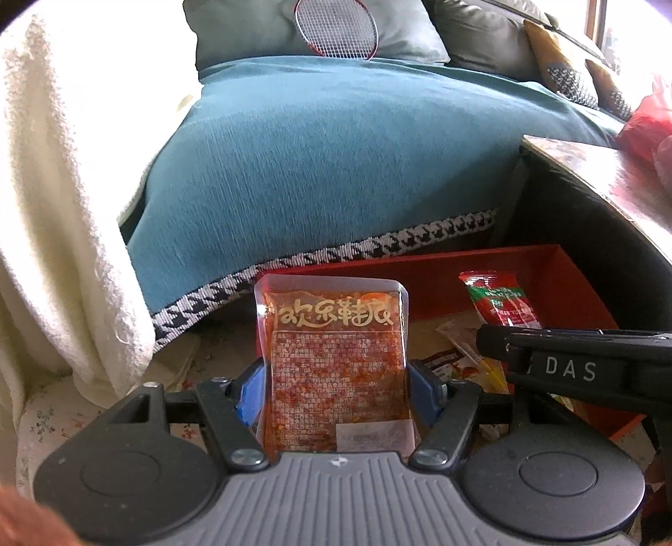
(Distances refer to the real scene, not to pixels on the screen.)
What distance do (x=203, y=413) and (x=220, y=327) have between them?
20.0 cm

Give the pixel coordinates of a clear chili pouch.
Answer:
(334, 361)

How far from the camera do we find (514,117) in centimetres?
27.4

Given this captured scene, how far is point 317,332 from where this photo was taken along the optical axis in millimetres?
136

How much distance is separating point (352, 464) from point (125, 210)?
218 millimetres

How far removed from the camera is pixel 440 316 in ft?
0.898

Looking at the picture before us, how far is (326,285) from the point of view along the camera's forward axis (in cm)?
14.0

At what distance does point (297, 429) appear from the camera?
12.4cm

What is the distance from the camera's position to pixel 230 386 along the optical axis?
0.100m

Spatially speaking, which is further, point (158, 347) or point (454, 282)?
point (454, 282)

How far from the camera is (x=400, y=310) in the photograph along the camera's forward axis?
141mm

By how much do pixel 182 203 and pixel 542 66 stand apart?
4.146 ft

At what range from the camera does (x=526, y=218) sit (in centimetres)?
29.0

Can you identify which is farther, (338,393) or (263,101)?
(263,101)

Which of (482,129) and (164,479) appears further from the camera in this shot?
(482,129)

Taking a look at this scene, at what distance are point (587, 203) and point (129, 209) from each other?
1.221ft

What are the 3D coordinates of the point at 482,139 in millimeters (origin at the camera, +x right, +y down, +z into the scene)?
(132, -140, 242)

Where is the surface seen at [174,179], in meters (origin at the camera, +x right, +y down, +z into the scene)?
(-0.111, -0.075, 0.181)
